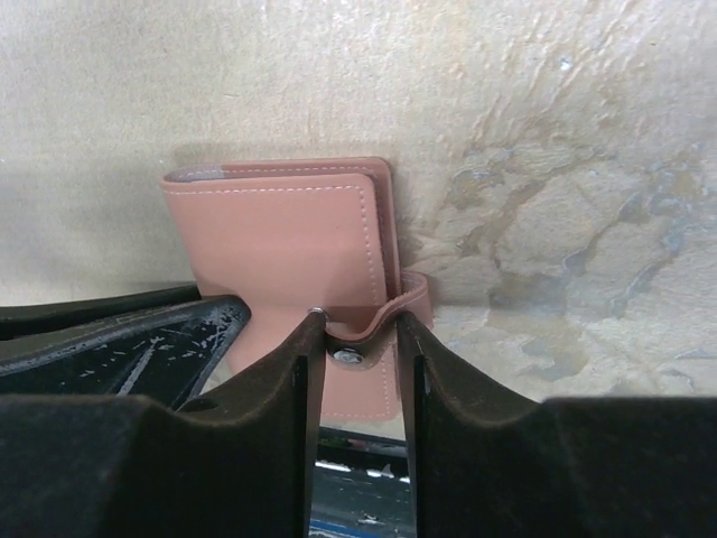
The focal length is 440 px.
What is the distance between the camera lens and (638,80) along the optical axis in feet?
0.340

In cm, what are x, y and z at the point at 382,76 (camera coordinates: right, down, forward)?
(0.5, -5.4, 12.0)

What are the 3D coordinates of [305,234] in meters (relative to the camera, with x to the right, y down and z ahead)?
(-0.019, -0.013, 0.139)

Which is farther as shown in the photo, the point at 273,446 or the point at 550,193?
the point at 550,193

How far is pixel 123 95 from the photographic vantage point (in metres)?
0.147

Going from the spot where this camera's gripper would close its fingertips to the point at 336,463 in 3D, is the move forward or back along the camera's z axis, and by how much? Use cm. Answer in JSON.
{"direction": "forward", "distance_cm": 8.0}

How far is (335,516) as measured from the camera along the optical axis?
258 millimetres

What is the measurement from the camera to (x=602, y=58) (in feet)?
0.339

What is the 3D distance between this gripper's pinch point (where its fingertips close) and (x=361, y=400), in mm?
45

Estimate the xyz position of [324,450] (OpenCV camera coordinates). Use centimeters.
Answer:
(-2.2, 9.3, 23.3)

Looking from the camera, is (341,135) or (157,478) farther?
(341,135)

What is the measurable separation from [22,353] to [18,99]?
0.339ft

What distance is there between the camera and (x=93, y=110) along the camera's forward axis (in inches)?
6.05

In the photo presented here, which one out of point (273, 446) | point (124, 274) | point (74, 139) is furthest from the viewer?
point (124, 274)

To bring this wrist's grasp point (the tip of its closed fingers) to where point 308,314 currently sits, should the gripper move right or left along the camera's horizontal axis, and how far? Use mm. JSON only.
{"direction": "left", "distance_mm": 19}

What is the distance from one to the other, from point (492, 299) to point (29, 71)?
0.179 m

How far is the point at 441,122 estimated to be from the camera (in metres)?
0.122

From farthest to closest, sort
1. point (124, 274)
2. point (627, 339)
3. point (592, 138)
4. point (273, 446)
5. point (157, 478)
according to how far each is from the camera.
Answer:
1. point (124, 274)
2. point (627, 339)
3. point (592, 138)
4. point (273, 446)
5. point (157, 478)

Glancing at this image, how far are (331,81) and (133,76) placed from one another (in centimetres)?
6.8

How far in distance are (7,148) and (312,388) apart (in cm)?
16.8

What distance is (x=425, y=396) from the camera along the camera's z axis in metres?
0.085

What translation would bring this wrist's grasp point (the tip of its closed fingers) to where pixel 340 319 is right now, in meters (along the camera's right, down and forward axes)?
(-0.008, 0.000, 0.005)

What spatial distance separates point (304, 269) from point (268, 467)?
0.090m

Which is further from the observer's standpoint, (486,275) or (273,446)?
(486,275)

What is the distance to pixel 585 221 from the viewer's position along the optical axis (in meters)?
0.126

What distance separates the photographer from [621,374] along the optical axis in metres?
0.151

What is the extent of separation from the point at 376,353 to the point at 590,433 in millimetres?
122
